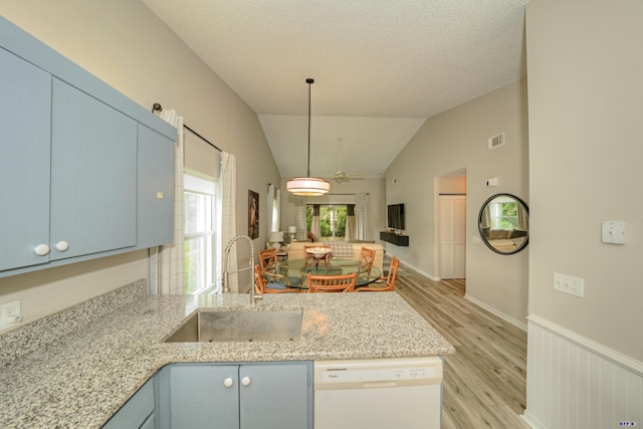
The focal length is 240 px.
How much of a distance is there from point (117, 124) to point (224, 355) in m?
1.20

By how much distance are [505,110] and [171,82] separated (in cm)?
407

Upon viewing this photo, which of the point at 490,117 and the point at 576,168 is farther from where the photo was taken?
the point at 490,117

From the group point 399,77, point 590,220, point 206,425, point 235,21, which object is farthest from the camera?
point 399,77

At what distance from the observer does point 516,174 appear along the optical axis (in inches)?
125

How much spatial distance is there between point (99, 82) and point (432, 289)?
5.15m

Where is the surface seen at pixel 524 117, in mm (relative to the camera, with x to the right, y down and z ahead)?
(2613, -1252, 3070)

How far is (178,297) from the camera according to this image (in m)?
1.76

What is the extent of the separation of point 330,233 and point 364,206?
170cm

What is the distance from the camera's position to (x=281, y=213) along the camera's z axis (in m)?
8.68

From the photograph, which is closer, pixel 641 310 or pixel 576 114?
pixel 641 310

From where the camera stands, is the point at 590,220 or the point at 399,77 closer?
the point at 590,220

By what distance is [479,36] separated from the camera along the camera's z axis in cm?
234

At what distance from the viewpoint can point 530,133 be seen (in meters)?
1.76

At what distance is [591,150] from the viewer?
139 centimetres

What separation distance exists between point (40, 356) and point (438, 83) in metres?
4.39

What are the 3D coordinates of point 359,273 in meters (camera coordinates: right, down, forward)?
(0.50, 0.78, 3.16)

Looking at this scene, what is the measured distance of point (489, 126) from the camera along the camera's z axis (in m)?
3.59

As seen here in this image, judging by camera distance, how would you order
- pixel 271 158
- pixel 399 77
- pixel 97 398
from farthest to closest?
1. pixel 271 158
2. pixel 399 77
3. pixel 97 398

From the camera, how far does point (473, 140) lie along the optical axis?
3.92m

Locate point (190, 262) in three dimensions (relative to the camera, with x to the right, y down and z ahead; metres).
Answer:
(-1.40, 0.52, 2.56)

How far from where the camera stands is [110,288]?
1.48 meters

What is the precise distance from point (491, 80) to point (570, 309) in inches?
120
